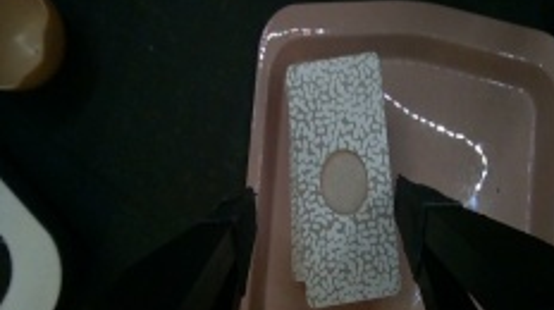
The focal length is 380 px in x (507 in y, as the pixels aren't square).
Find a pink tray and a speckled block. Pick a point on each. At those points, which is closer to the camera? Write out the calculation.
Pink tray: pixel (512, 163), depth ≈ 19.2 cm
Speckled block: pixel (340, 151), depth ≈ 15.7 cm
Depths: 15.7 < 19.2
Closer to the camera: speckled block
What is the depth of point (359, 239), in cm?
15.5
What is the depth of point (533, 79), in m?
0.186
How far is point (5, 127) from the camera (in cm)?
21.5
